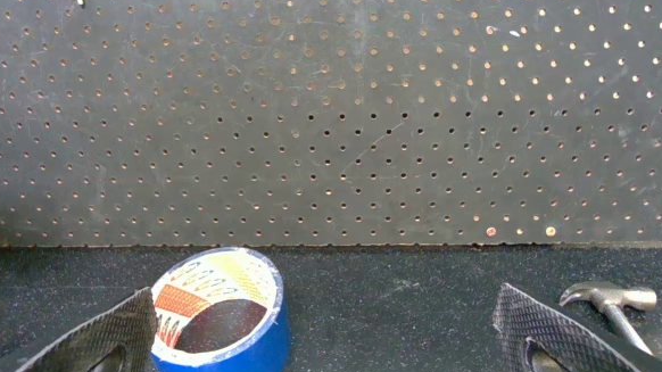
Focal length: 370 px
Tell me which way, left or right, the TCP should go for the tape roll located at column 222, row 333.

To center on the tape roll located at column 222, row 333, the arm must translate left.

Check: the hammer located at column 612, row 297 lies to the left of the end effector?

No

How far up or down in the gripper frame must the TCP shift to be aligned with the tape roll located at column 222, row 333?

Viewed through the wrist-mounted camera, the tape roll located at column 222, row 333 is displaced vertically from the gripper's boresight by 147 mm down.

if the hand moves 53 mm straight ahead, does it still fall short of the tape roll located at column 222, row 333

Yes

From the gripper's perspective, how far above or below its aim is the hammer located at column 612, row 297?

The up/down offset of the hammer located at column 612, row 297 from the tool axis, in the gripper frame, is 125 mm down.

